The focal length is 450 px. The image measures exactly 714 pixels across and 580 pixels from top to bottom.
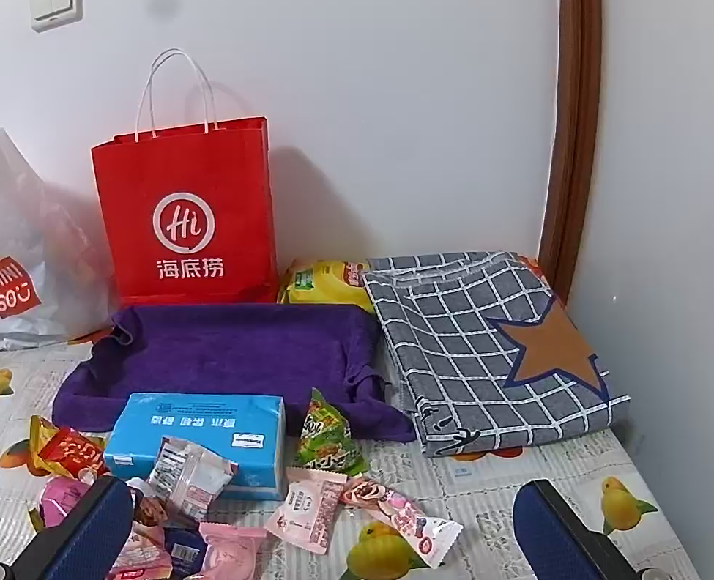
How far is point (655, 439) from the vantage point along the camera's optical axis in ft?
1.623

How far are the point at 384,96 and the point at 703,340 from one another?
0.542m

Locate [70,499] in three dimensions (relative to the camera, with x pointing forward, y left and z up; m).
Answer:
(0.269, 0.221, -0.156)

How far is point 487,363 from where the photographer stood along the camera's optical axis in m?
0.520

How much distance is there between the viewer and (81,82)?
0.544 m

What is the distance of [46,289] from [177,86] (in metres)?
0.344

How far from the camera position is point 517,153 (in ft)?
2.269

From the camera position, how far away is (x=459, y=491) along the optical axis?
377mm

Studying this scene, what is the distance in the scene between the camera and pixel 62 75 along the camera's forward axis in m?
0.531

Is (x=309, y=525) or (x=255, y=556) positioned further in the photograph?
(x=309, y=525)

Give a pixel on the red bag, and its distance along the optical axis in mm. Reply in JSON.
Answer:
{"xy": [189, 219], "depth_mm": 548}

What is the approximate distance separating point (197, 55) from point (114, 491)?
64.0cm

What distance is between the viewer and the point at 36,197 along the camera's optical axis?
1.586ft

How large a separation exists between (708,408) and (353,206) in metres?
0.579

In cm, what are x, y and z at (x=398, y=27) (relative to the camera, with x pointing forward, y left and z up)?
(58.6, -6.6, 39.1)

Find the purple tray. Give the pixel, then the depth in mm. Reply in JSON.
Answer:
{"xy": [234, 358], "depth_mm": 543}

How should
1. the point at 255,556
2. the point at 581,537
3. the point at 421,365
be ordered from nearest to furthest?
the point at 581,537 < the point at 255,556 < the point at 421,365

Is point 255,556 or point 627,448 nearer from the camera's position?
point 255,556

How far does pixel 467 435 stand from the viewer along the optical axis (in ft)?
1.322
